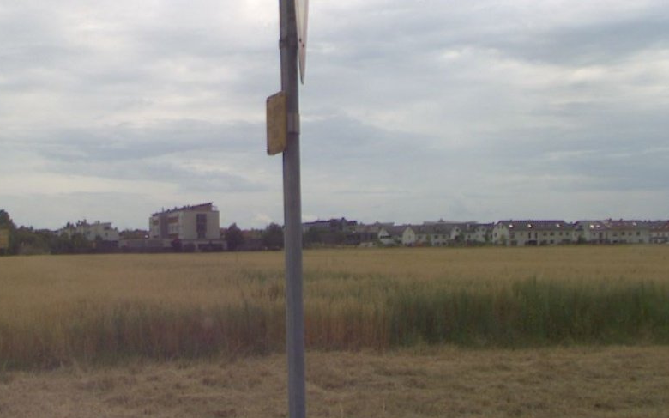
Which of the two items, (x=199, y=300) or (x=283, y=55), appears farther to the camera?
(x=199, y=300)

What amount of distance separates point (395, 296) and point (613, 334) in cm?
387

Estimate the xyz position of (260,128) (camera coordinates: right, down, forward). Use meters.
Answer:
(-0.26, -0.27, 2.96)

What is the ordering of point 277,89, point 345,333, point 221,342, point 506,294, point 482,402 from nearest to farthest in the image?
point 277,89, point 482,402, point 221,342, point 345,333, point 506,294

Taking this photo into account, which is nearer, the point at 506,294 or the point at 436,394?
the point at 436,394

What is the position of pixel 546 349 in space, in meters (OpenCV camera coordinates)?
(3.18, 2.10, 13.69)

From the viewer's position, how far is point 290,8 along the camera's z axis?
2941 millimetres

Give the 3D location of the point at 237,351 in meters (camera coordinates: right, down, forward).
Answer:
(-1.43, 2.01, 12.25)

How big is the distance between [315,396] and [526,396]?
2329 millimetres

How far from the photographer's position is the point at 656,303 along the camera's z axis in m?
16.5

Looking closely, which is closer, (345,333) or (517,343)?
(345,333)

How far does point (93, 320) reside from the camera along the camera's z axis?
41.2 feet

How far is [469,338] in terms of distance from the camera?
47.2 ft

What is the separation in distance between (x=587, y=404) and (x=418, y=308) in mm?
5246

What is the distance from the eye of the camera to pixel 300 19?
293 centimetres

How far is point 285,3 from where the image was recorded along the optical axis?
293 cm

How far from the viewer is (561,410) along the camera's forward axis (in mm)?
8797

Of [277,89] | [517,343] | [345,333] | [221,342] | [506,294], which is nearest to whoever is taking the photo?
[277,89]

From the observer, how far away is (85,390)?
8.91 meters

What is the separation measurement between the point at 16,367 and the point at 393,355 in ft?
17.6

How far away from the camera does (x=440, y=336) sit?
14.2m

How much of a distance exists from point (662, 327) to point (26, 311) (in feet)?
35.7

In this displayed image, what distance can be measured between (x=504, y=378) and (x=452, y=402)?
2031 millimetres
